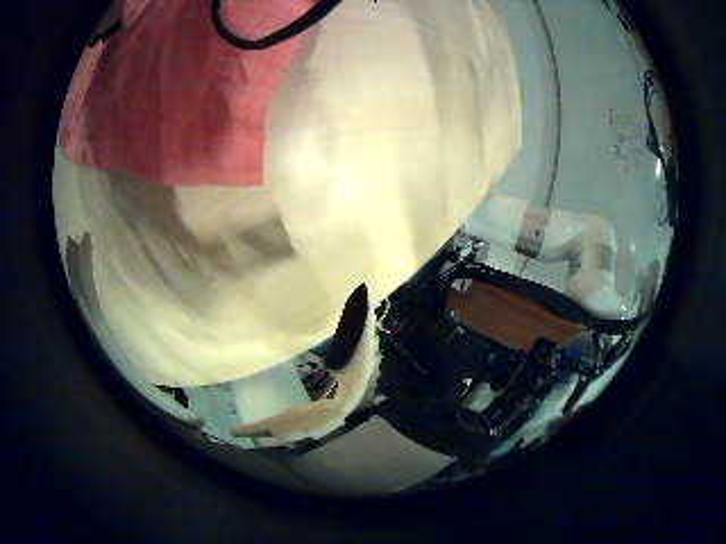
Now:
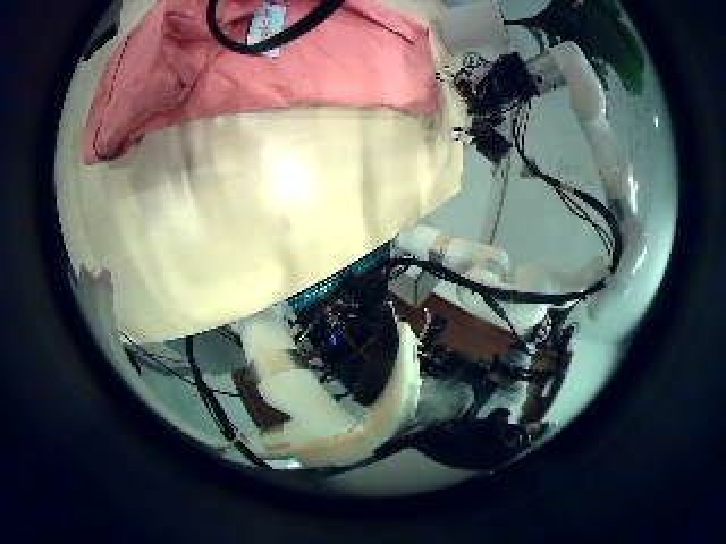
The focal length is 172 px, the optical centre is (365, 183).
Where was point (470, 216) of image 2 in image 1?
[520, 181]
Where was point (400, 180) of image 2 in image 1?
[474, 117]
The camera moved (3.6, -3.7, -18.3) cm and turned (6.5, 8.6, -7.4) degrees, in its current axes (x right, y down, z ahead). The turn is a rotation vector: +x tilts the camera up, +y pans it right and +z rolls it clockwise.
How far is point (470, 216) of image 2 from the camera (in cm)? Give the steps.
Match in image 1: (520, 181)
Lens distortion: too large to triangulate
Depth ≈ 110.8 cm
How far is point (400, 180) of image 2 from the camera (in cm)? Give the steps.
Match in image 1: (474, 117)
Lens distortion: too large to triangulate
Depth ≈ 39.7 cm
